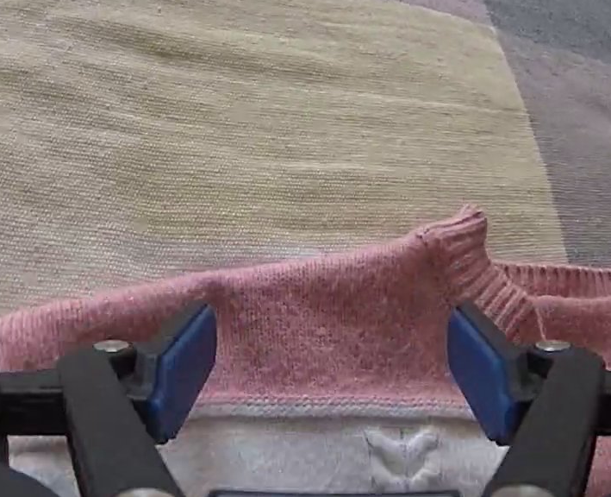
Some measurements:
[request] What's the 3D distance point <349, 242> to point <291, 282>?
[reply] Approx. 30 millimeters
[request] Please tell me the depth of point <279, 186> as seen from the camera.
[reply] Approx. 212 millimeters
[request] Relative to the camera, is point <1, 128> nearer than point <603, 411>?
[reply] No
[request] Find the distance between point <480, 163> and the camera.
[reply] Approx. 253 millimeters
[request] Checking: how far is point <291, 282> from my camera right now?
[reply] Approx. 193 millimeters
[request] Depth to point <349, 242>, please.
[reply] Approx. 213 millimeters
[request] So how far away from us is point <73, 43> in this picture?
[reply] Approx. 203 millimeters
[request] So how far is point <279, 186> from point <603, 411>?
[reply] Approx. 139 millimeters
